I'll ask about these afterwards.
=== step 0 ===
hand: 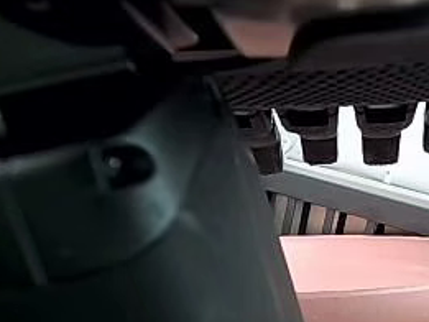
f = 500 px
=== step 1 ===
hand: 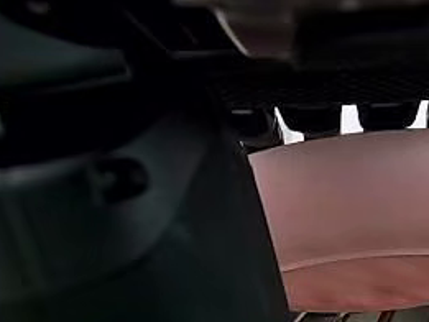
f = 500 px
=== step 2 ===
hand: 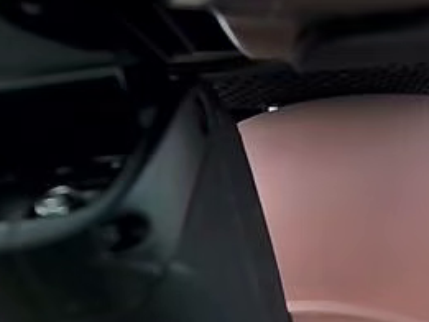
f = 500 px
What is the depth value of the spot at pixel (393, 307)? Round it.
9 cm
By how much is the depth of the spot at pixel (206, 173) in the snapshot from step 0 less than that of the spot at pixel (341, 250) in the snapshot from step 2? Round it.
4 cm
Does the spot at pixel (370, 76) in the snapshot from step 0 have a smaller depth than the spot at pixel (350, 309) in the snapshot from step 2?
yes
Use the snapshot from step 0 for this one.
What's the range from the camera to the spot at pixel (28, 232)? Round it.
5 cm
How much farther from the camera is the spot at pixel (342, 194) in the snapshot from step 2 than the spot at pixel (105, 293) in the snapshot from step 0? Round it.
5 cm
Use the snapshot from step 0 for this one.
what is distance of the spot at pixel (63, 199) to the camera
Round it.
5 cm
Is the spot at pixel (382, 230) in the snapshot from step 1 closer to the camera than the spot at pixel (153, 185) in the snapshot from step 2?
no
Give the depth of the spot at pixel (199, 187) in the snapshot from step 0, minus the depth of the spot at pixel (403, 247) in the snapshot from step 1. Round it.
-6 cm
